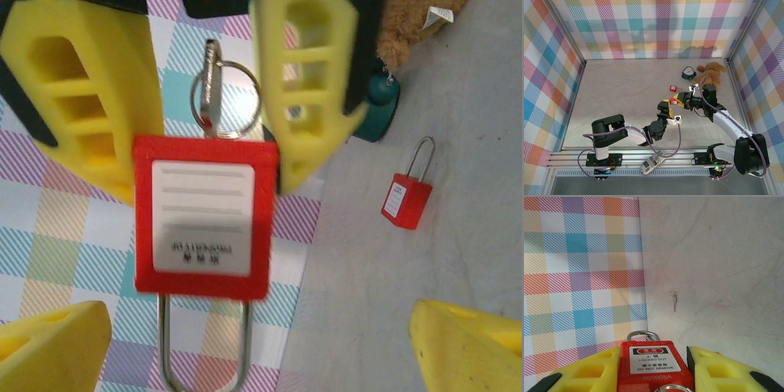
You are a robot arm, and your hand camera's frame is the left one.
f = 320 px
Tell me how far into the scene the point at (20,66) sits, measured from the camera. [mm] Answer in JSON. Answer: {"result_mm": 67}
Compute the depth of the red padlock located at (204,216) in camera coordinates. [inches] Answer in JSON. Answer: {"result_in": 3}
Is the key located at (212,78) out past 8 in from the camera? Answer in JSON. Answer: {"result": false}
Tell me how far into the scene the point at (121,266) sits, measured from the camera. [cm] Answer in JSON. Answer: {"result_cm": 61}
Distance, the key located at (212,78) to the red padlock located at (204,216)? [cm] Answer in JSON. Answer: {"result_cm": 4}
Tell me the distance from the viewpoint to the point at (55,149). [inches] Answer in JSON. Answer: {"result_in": 3}
